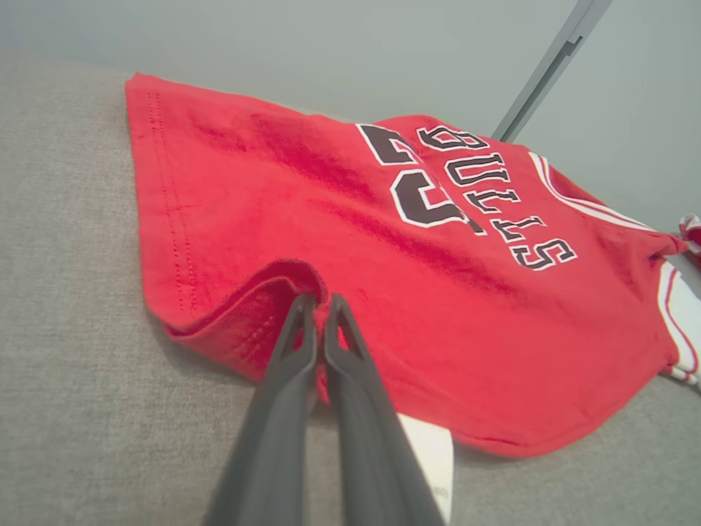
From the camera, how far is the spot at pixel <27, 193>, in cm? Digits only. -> 14.4
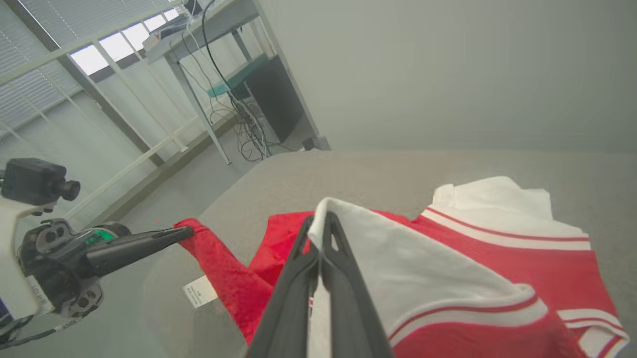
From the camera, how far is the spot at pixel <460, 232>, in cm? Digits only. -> 31.1
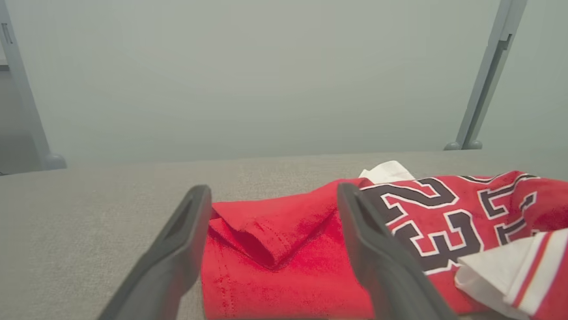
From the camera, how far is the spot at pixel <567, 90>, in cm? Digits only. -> 77.7
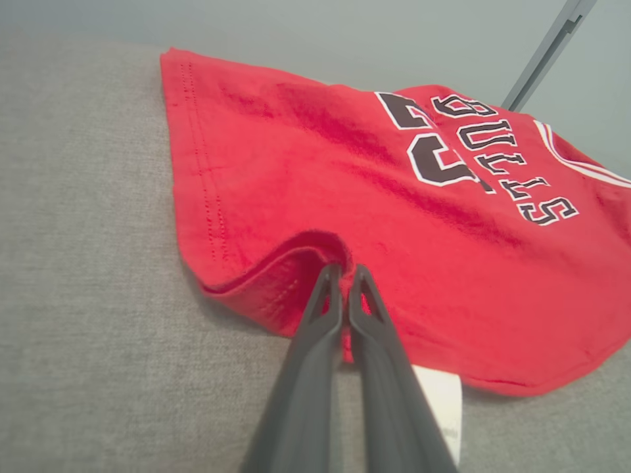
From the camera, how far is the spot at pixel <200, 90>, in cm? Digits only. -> 21.2
